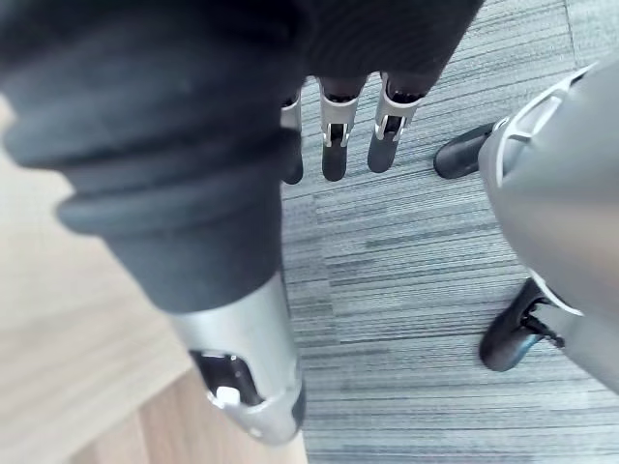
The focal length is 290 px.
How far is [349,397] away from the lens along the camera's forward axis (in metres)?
0.61

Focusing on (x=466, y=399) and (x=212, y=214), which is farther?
(x=466, y=399)

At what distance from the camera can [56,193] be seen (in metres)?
0.23

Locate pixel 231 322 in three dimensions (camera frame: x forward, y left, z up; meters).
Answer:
(0.065, 0.016, -0.018)

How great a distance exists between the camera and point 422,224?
1.808ft

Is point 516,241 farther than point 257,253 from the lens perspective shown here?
Yes

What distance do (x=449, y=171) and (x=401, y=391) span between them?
43.0 cm

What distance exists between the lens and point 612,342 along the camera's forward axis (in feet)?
0.93

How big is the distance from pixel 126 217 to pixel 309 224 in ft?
1.87

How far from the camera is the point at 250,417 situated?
0.08 metres

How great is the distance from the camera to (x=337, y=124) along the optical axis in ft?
0.53

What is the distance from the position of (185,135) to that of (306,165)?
585 millimetres

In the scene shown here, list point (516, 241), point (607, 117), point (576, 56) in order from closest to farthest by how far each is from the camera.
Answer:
1. point (607, 117)
2. point (516, 241)
3. point (576, 56)

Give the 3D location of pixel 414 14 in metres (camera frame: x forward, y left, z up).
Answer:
(0.065, -0.025, 0.051)

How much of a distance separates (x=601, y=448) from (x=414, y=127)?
2.160 ft

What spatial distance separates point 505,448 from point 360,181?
1.862 ft

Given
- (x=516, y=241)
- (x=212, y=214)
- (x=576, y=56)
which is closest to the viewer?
(x=212, y=214)

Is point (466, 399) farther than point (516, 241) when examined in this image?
Yes

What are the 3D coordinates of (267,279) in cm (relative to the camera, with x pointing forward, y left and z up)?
(7.1, 0.8, -0.9)

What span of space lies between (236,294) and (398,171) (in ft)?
1.81

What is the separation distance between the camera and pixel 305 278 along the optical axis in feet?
2.06

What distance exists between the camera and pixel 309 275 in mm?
625

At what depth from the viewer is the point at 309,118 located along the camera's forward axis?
23.86 inches
